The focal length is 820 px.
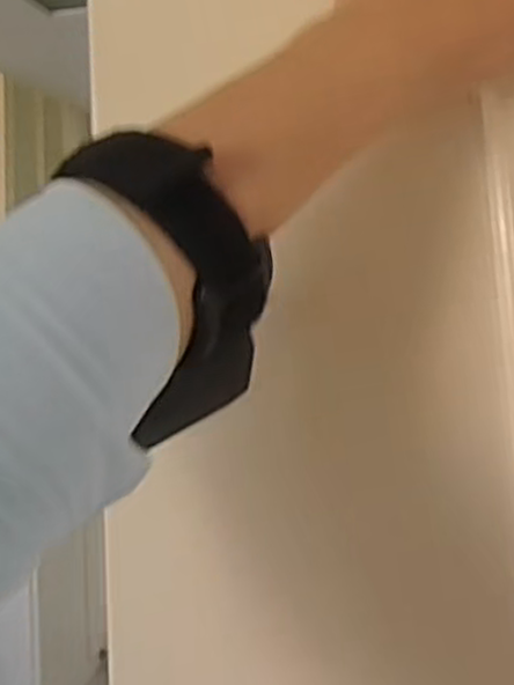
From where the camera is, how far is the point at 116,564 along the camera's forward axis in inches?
14.32

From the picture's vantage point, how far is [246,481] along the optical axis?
0.364 meters

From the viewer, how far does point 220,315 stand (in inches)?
9.56

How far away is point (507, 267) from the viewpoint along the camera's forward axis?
32.6 cm

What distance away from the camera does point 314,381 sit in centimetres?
35.7

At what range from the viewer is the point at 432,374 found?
346 mm

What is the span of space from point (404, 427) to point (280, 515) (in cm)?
6.4

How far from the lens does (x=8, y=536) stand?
0.206 metres

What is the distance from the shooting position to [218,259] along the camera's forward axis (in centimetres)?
23.4

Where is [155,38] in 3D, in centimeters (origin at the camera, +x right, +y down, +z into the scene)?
(-4.3, -12.8, 33.3)

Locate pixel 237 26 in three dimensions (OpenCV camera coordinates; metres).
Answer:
(-0.009, -0.132, 0.328)

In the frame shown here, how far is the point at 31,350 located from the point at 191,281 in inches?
1.86

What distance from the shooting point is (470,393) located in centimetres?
34.4

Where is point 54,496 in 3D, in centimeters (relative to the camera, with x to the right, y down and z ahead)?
(-4.8, 3.5, 21.6)
